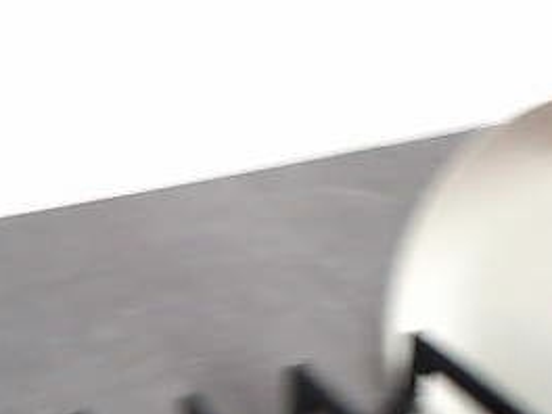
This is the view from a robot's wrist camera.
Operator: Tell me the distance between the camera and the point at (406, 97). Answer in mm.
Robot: 945 mm
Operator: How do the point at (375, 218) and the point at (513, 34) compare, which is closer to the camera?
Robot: The point at (375, 218)
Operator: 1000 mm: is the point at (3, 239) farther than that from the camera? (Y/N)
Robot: N
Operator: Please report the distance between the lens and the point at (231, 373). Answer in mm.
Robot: 562 mm
